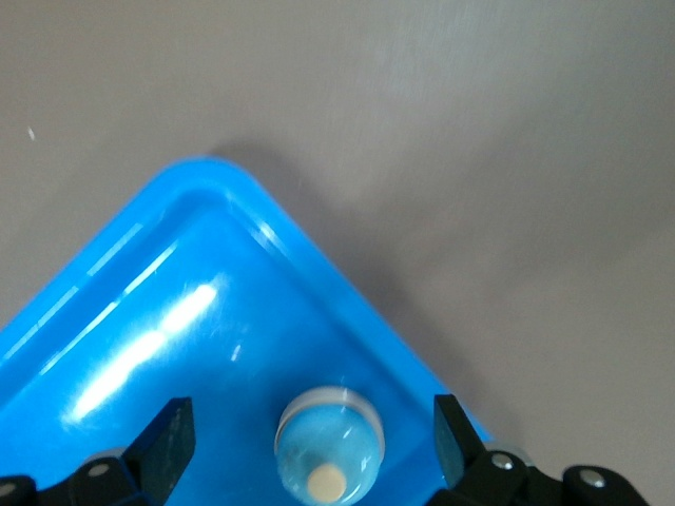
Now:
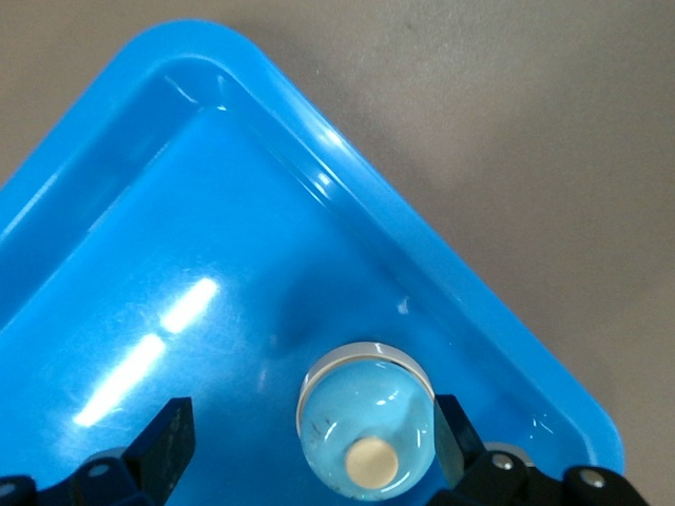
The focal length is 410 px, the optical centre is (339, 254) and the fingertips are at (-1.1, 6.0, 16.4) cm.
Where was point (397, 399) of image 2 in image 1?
[349, 437]
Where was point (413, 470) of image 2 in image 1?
[358, 490]
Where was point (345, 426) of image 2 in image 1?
[309, 455]
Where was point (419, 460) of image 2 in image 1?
[363, 482]
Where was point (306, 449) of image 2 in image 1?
[280, 469]
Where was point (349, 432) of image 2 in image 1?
[312, 460]
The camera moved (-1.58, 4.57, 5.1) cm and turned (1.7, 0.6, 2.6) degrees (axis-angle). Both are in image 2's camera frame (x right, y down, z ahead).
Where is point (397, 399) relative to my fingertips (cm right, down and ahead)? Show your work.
In image 1: (349, 437)
Lens distortion: small
Without the rotation = (349, 437) rotated by (-1.7, -0.6, -2.6) degrees = (353, 451)
Parallax in y = 451 - 399 = 52 px
Pixels from centre = 451 - 254 = 197 px
Depth = (focal length × move down - pixels from centre × move ahead) / parallax = (410 × 4.57 - 197 × 5.1) / 52 = (1873.7 - 1004.7) / 52 = 869 / 52 = 16.7 cm
Right of the camera = (x - centre x) × depth / focal length = (397 - 339) × 16.7 / 410 = 2.4 cm
Down from the camera = (y - centre y) × depth / focal length = (399 - 254) × 16.7 / 410 = 5.9 cm
From the fingertips = (right, down, depth) - fingertips = (2.4, 5.9, 16.7) - (-1.1, 6.0, 16.4) = (3.5, -0.1, 0.3) cm
Would closing now pinch that exact spot? maybe
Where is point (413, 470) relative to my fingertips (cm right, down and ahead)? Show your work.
In image 1: (358, 490)
Lens distortion: small
Without the rotation = (358, 490) rotated by (-1.7, -0.6, -2.6) degrees = (365, 505)
Parallax in x = 365 - 413 = -48 px
Pixels from centre = 365 - 339 = 26 px
Depth = (focal length × move right - pixels from centre × move ahead) / parallax = (410 × (-1.58) - 26 × 5.1) / (-48) = (-647.8 - 132.6) / (-48) = -780.4 / (-48) = 16.3 cm
Right of the camera = (x - centre x) × depth / focal length = (413 - 339) × 16.3 / 410 = 2.9 cm
Down from the camera = (y - centre y) × depth / focal length = (470 - 254) × 16.3 / 410 = 8.6 cm
From the fingertips = (right, down, depth) - fingertips = (2.9, 8.6, 16.3) - (-1.1, 6.0, 16.4) = (4.0, 2.6, -0.1) cm
Would closing now pinch that exact spot? no
